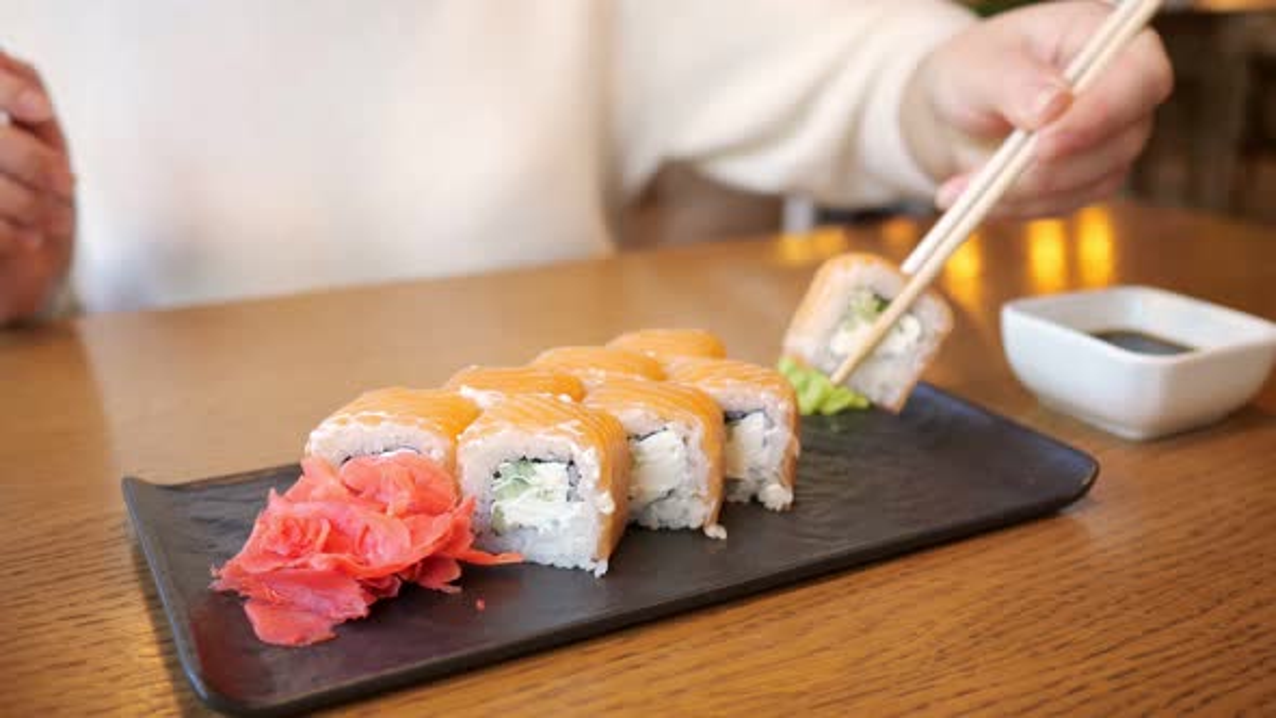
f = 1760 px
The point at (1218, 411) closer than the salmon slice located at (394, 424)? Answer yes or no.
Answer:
No
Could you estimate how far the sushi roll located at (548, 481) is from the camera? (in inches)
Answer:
17 inches
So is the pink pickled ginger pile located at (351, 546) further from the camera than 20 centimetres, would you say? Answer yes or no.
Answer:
Yes
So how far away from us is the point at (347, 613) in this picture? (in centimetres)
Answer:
40 centimetres
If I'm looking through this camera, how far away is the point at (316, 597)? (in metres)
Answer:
0.41 metres
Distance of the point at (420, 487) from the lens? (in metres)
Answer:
0.42 metres
